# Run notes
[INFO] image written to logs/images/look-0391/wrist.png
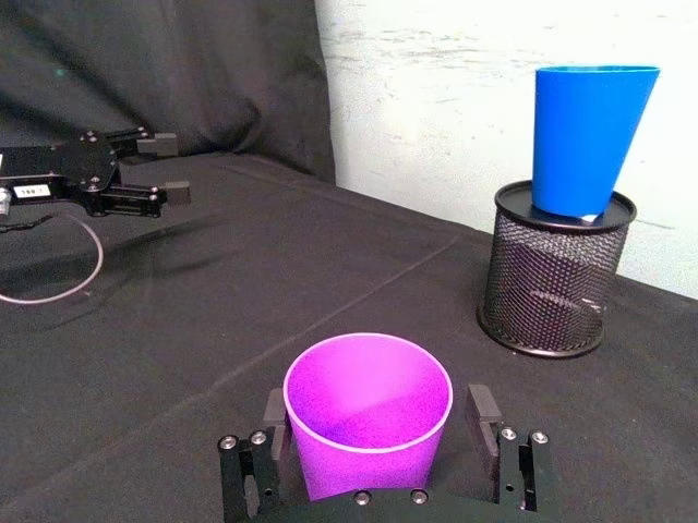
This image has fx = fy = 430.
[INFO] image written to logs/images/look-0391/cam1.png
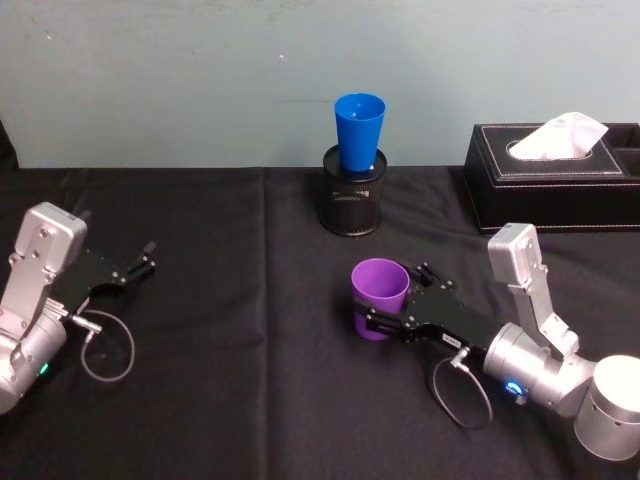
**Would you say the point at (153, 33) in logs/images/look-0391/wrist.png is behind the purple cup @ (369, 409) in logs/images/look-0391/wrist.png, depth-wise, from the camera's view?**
yes

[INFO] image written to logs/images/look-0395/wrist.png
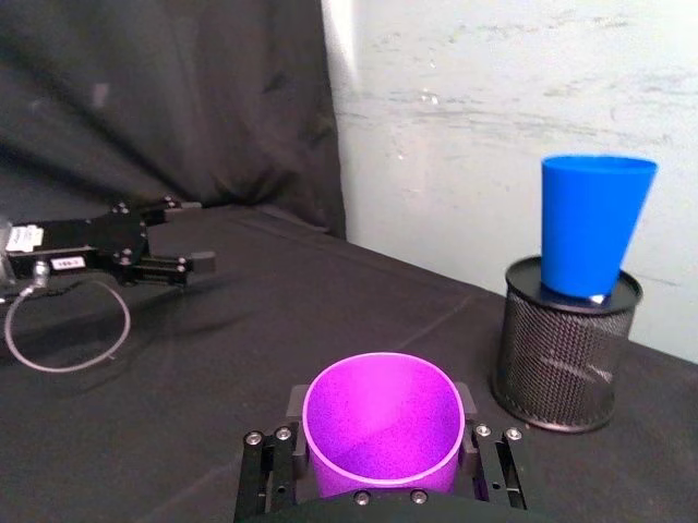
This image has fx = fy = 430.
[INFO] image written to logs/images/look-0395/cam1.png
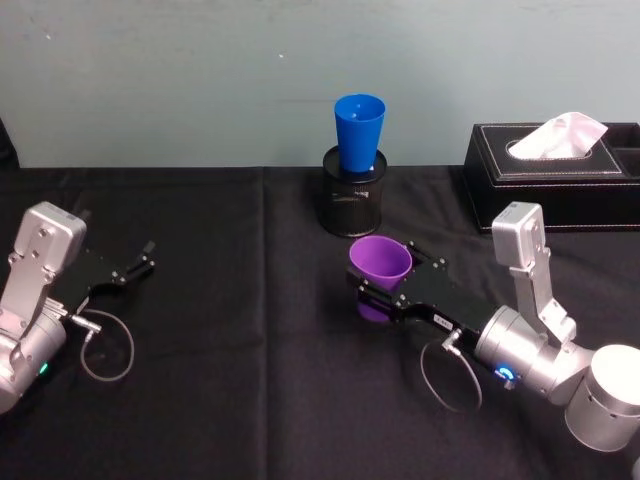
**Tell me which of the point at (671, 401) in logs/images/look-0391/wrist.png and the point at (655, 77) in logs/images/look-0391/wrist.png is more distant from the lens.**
the point at (671, 401) in logs/images/look-0391/wrist.png

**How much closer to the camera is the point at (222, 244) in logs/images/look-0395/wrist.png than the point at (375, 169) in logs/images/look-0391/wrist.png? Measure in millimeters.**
297 mm

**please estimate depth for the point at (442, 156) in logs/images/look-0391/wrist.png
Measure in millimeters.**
approximately 807 mm

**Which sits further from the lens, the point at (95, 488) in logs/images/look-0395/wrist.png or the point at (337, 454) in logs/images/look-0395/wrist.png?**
the point at (95, 488) in logs/images/look-0395/wrist.png

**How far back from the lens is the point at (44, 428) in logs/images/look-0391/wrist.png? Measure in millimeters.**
approximately 251 mm

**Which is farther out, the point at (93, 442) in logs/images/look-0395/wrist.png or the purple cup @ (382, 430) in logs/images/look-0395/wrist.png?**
the point at (93, 442) in logs/images/look-0395/wrist.png

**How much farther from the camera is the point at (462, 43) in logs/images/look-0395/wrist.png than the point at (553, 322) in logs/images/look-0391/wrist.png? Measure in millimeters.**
433 mm

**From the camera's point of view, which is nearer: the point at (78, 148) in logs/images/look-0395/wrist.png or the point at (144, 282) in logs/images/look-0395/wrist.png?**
the point at (144, 282) in logs/images/look-0395/wrist.png

